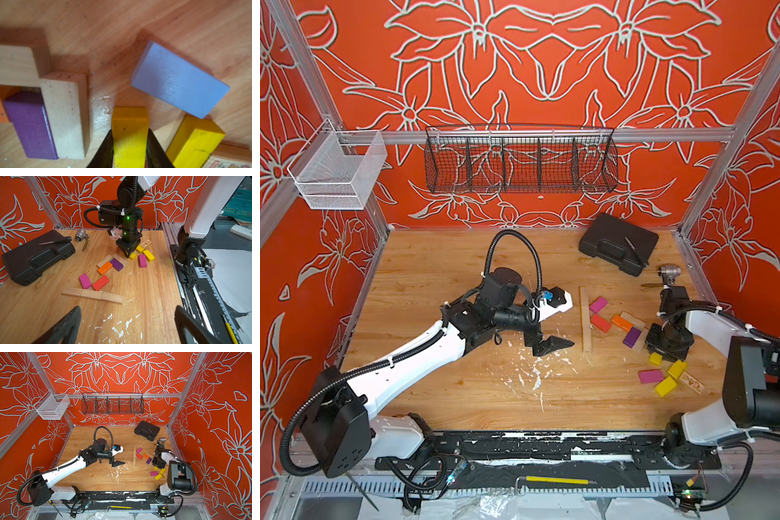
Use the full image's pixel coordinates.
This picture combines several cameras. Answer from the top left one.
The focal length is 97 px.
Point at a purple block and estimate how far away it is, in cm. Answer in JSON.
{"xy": [30, 126], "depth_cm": 7.8}
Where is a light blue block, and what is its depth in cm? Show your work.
Position in the image: (179, 83)
Opposite edges: (167, 102), (190, 63)
Span in the image = sqrt((190 - 167)^2 + (102 - 63)^2) = 45 px
True span ≈ 2.8 cm
Distance from the camera = focal length * true span / span in the image = 97 * 2.8 / 45 = 6.0 cm
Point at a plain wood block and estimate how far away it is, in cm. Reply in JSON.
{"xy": [65, 114], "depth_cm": 7.4}
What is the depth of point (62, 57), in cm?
7.2
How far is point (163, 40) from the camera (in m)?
0.068
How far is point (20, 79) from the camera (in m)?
0.066
